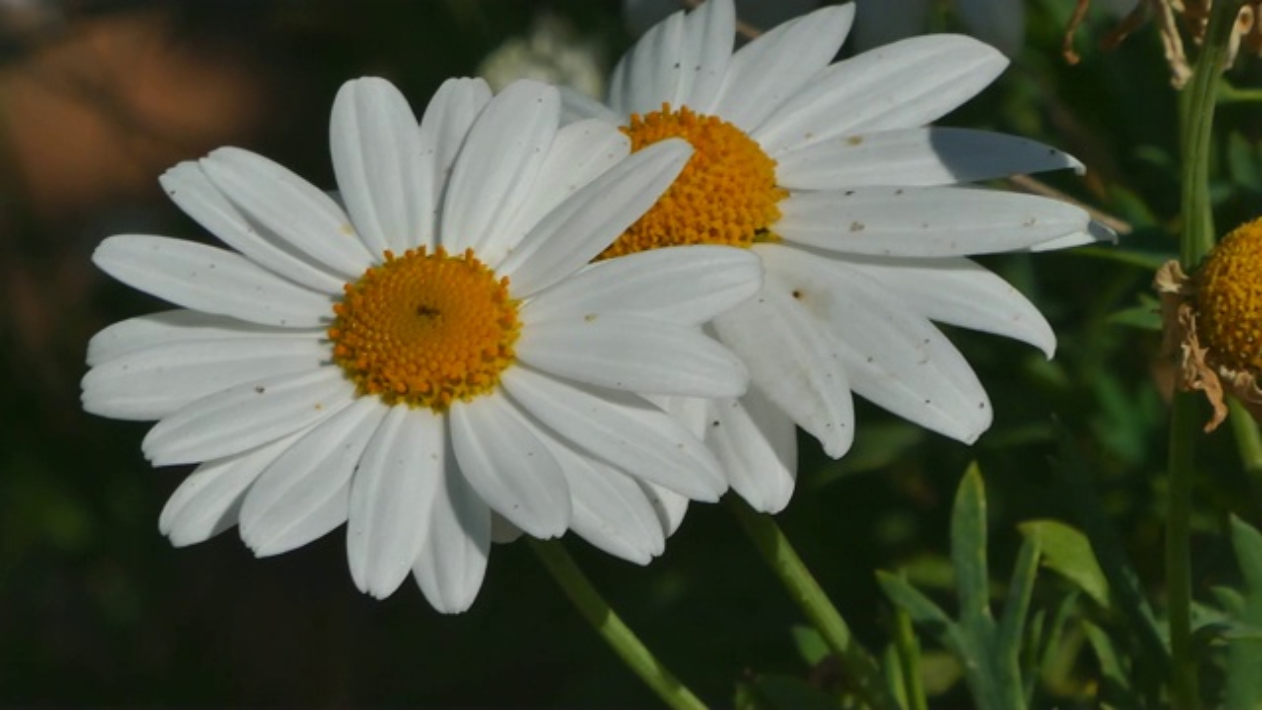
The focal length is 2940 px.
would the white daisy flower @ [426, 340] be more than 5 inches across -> no
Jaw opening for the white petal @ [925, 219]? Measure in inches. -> 0.2 inches, roughly.
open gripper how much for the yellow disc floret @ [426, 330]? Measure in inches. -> roughly 0.6 inches
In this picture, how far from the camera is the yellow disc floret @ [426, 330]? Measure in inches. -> The camera is 9.9 inches from the yellow disc floret @ [426, 330].
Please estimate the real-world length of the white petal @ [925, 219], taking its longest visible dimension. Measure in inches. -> Around 1.0 inches long.
